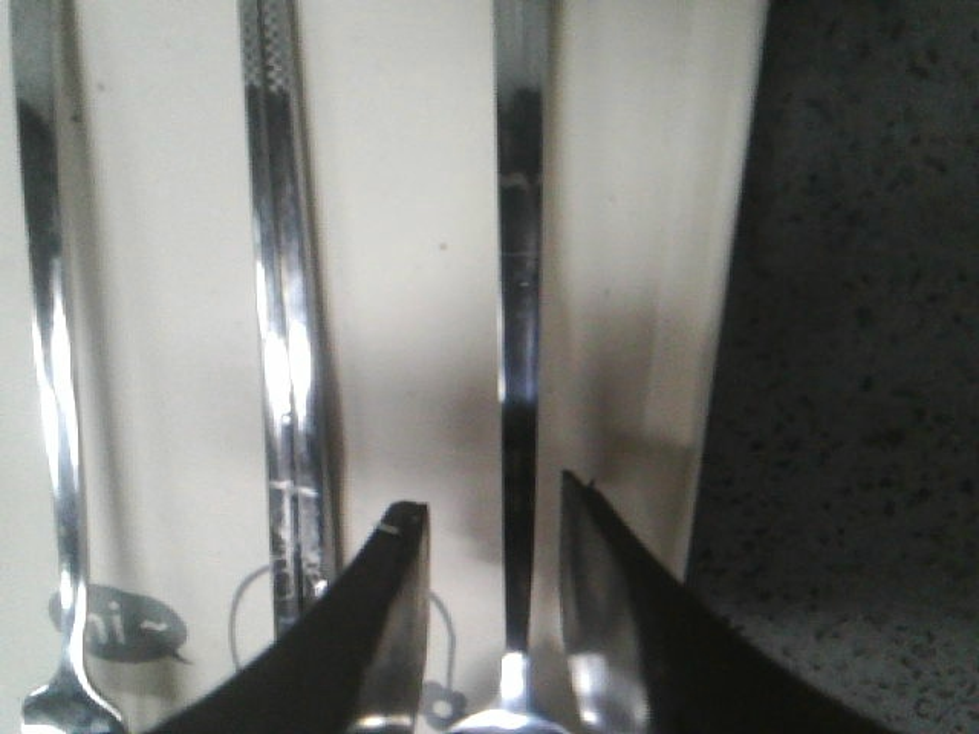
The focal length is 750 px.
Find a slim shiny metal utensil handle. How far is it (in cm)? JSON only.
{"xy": [514, 329], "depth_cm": 13.1}
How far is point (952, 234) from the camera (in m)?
0.118
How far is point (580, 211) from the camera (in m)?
0.125
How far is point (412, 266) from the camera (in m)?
0.132
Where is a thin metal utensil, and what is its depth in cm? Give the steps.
Pixel: (303, 531)
Edge pixels: (259, 317), (319, 313)
Size in pixels = √((319 - 259)² + (317 - 313)²) = 60 px
Actual size ≈ 1.1 cm
Depth = focal length × actual size / size in pixels = 750 × 1.1 / 60 = 13.8 cm
